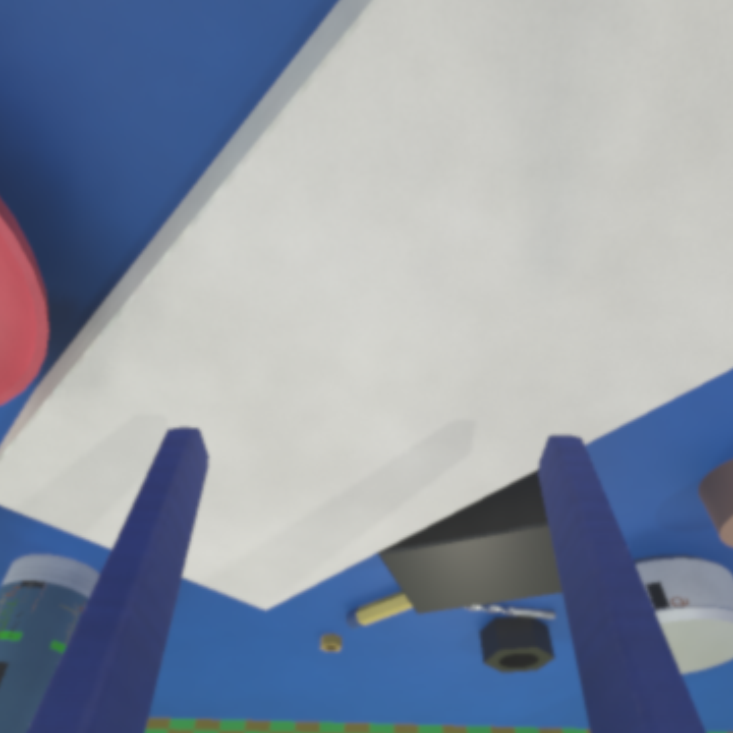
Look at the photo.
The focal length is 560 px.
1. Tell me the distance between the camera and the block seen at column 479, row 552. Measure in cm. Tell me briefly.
Somewhere near 20.6 centimetres.
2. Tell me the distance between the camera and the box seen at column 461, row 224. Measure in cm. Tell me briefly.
Somewhere near 11.5 centimetres.
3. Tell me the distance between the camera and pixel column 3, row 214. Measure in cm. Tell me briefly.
Somewhere near 14.0 centimetres.
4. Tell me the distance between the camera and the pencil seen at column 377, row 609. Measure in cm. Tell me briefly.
Somewhere near 32.1 centimetres.
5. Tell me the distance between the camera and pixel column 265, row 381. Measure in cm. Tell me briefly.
Somewhere near 14.4 centimetres.
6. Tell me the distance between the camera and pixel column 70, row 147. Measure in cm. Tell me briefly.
Somewhere near 15.5 centimetres.
